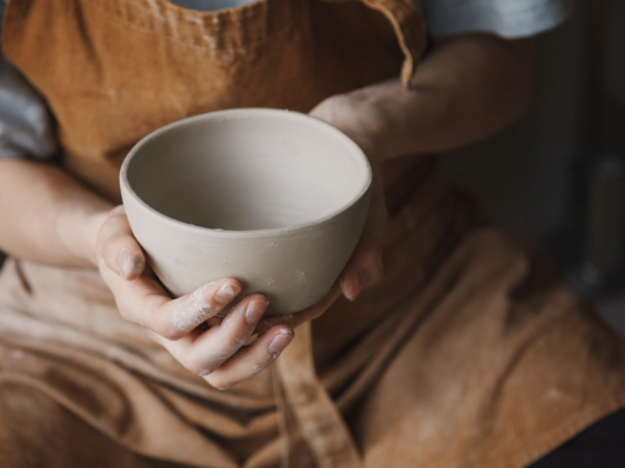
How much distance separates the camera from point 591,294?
146 centimetres

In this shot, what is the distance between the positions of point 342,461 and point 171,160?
31 centimetres

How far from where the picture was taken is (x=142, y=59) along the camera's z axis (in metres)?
0.63

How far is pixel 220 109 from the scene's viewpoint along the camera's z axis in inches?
25.8

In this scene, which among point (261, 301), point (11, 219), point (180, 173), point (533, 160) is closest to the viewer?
point (261, 301)

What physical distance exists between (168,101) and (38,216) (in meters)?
0.15

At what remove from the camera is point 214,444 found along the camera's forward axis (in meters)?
0.68

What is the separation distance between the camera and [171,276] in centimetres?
50

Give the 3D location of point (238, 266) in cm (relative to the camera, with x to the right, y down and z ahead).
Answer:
(-4, 2, 46)

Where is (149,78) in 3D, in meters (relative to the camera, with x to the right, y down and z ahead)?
(-0.13, -0.13, 0.64)

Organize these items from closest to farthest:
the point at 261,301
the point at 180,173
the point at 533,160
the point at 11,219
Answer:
1. the point at 261,301
2. the point at 180,173
3. the point at 11,219
4. the point at 533,160

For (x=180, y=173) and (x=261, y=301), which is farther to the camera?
(x=180, y=173)

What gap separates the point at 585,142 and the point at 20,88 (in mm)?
1089

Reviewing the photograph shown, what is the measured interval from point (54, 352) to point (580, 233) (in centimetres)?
111

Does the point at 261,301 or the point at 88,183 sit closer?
the point at 261,301

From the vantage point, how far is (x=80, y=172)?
725 mm

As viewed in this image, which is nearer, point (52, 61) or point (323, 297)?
point (323, 297)

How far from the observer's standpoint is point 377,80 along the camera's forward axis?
2.38 feet

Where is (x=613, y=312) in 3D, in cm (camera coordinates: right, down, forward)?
(54, 14, 144)

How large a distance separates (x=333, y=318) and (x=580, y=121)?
3.02ft

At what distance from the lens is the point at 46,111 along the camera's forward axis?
714 millimetres

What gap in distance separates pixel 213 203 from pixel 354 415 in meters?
0.25

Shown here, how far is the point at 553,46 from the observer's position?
1.36 meters
